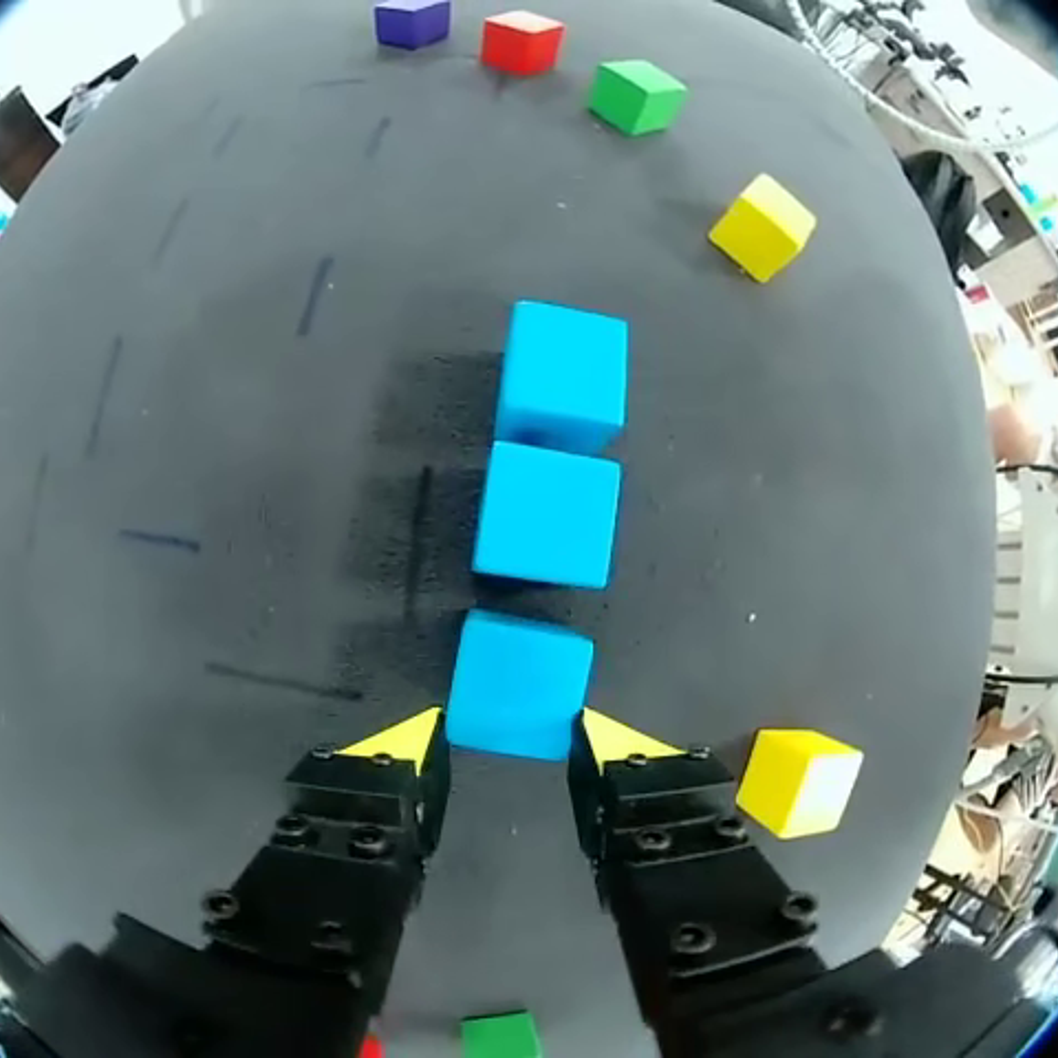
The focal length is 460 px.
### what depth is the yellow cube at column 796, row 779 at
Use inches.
about 4 inches

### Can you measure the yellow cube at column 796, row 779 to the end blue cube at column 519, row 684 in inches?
about 4 inches

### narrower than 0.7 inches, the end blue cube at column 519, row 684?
no

